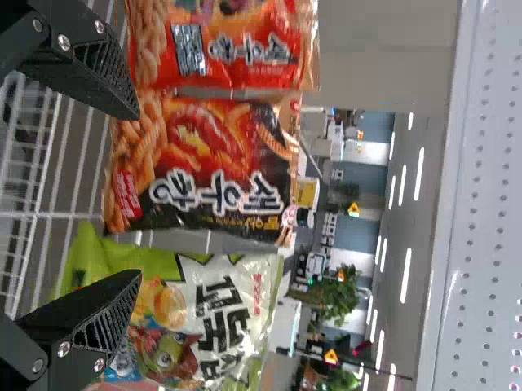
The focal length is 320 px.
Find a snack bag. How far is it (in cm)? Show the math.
Position in the image: (222, 44)
Edges: (128, 45), (317, 45)
Span in the image = 317 - 128 = 189 px
Actual span ≈ 20.6 cm
Depth = focal length × actual span / span in the image = 320 × 20.6 / 189 = 34.9 cm
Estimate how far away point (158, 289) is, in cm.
32.5
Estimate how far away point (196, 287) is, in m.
0.333
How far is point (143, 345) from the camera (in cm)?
31.9
